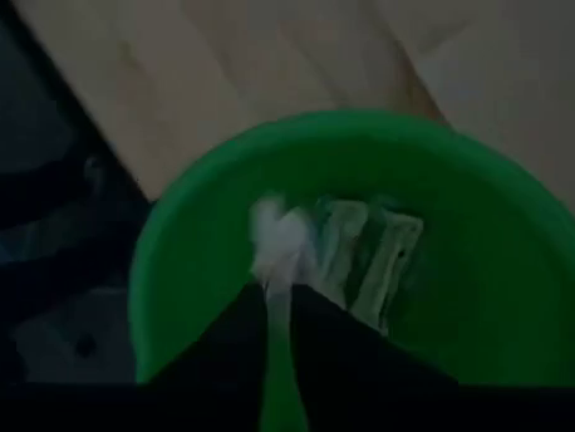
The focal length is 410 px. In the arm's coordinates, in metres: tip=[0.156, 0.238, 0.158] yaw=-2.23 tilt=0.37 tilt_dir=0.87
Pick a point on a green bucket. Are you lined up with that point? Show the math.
Green bucket: pixel (561, 337)
Spot straight below the gripper: (355, 175)
Offset right in the image ≈ 0.081 m
Offset up in the image ≈ -0.022 m
Image right, in the arm's axes = (cos(yaw), sin(yaw)) = (cos(-2.23), sin(-2.23)) = (-0.612, -0.790)
Image up, in the arm's axes = (-sin(yaw), cos(yaw)) = (0.790, -0.612)
Move = offset right · image right + offset up · image up = 0.081 · (-0.612, -0.790) + (-0.022) · (0.790, -0.612) = (-0.067, -0.051) m
Target = tip + move = (0.156, 0.238) + (-0.067, -0.051) = (0.089, 0.187) m
Length of the move = √((-0.067)² + (-0.051)²) = 0.084 m
Lined up (within 0.02 m)? 0.084 ≥ 0.02, so no
